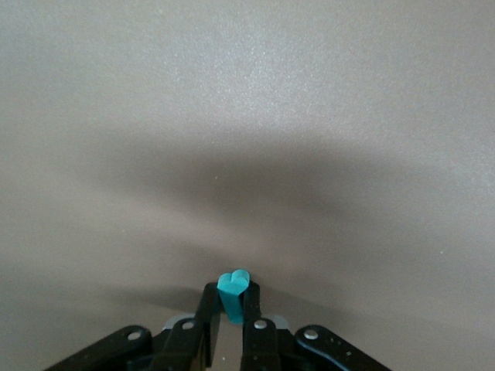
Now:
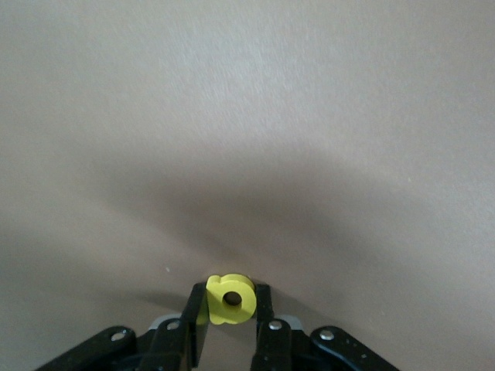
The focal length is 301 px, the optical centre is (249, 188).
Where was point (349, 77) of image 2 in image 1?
[372, 168]
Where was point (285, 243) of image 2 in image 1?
[328, 323]
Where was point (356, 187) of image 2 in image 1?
[390, 265]
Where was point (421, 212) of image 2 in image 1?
[455, 280]
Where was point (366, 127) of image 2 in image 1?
[394, 211]
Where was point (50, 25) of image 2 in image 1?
[82, 161]
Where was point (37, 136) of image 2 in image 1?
[84, 259]
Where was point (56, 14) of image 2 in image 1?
[86, 151]
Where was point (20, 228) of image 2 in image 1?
[81, 340]
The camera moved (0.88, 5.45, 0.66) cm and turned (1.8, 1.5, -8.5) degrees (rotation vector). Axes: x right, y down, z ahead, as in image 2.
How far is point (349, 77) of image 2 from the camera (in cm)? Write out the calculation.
In image 1: (372, 168)
Lens distortion: small
With the camera's turn undone = (372, 168) rotated by (-1.8, -1.5, 8.5) degrees = (364, 195)
Parallax in y = 195 - 77 = 118 px
Pixels from centre = 195 - 188 = 7 px
Depth = (focal length * move down - pixels from centre * move ahead) / parallax = (301 * 5.45 - 7 * 0.66) / 118 = (1640.45 - 4.62) / 118 = 1635.83 / 118 = 13.9 cm
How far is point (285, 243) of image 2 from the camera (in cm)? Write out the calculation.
In image 1: (328, 323)
Lens distortion: small
With the camera's turn undone = (328, 323) rotated by (-1.8, -1.5, 8.5) degrees = (299, 343)
Parallax in y = 343 - 243 = 100 px
Pixels from centre = 343 - 188 = 155 px
Depth = (focal length * move down - pixels from centre * move ahead) / parallax = (301 * 5.45 - 155 * 0.66) / 100 = (1640.45 - 102.3) / 100 = 1538.15 / 100 = 15.4 cm
